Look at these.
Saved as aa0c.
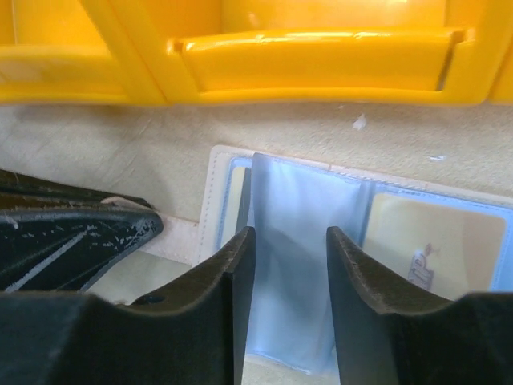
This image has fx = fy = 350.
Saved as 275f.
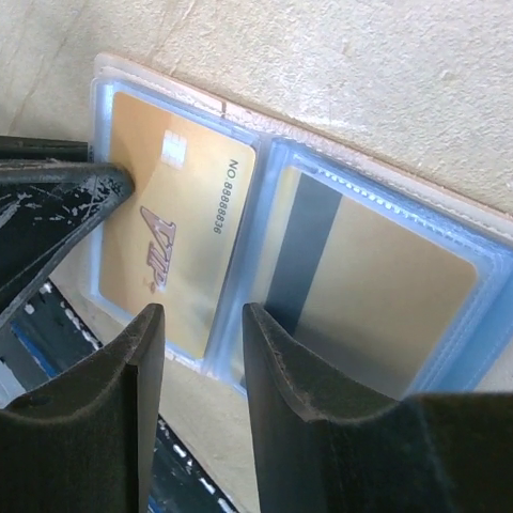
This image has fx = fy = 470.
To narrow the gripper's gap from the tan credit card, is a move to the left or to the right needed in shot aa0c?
Right.
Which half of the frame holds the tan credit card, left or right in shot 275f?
Right.
